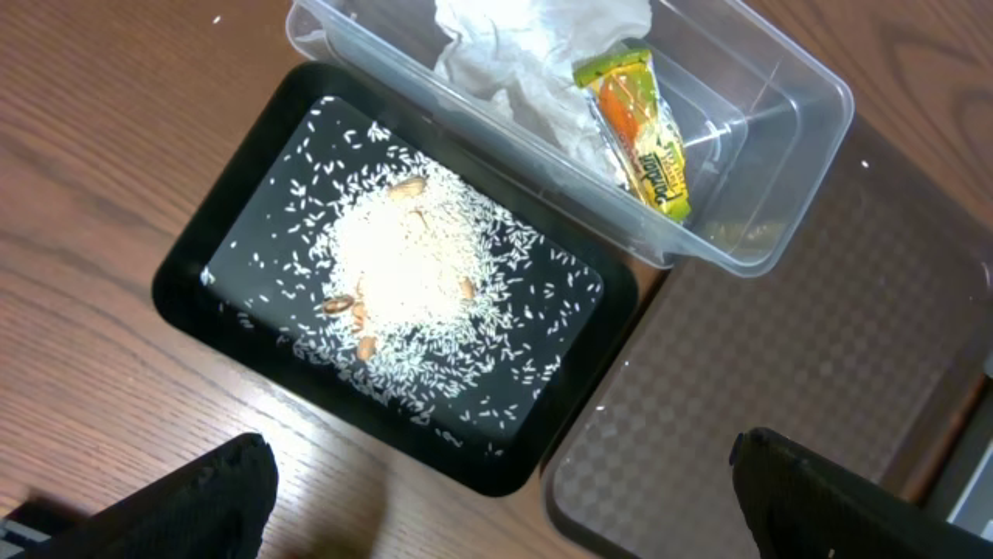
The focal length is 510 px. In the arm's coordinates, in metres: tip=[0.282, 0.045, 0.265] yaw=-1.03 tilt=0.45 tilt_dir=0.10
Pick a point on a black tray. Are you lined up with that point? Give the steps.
Black tray: at (494, 472)
Going straight down, the gripper lands at: (422, 306)
Gap right in the picture ≈ 0.053 m
Gap up in the picture ≈ -0.124 m
Picture right, in the arm's axes = (cos(yaw), sin(yaw)) = (cos(-1.03), sin(-1.03)) = (0.515, -0.857)
Picture up, in the arm's axes = (-sin(yaw), cos(yaw)) = (0.857, 0.515)
Move = gap right · picture right + gap up · picture up = 0.053 · (0.515, -0.857) + (-0.124) · (0.857, 0.515) = (-0.079, -0.109) m
Target = tip + move = (0.282, 0.045) + (-0.079, -0.109) = (0.203, -0.064) m
Length of the move = √((-0.079)² + (-0.109)²) = 0.135 m
Lined up (within 0.02 m)? 0.135 ≥ 0.02, so no
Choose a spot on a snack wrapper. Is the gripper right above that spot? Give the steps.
Snack wrapper: at (615, 78)
Going straight down, the gripper lands at: (422, 306)
Gap right in the picture ≈ 0.123 m
Gap up in the picture ≈ 0.154 m
Picture right, in the arm's axes = (cos(yaw), sin(yaw)) = (cos(-1.03), sin(-1.03)) = (0.515, -0.857)
Picture up, in the arm's axes = (-sin(yaw), cos(yaw)) = (0.857, 0.515)
Move = gap right · picture right + gap up · picture up = 0.123 · (0.515, -0.857) + 0.154 · (0.857, 0.515) = (0.195, -0.026) m
Target = tip + move = (0.282, 0.045) + (0.195, -0.026) = (0.477, 0.019) m
Length of the move = √(0.195² + (-0.026)²) = 0.197 m
Lined up (within 0.02 m)? 0.197 ≥ 0.02, so no
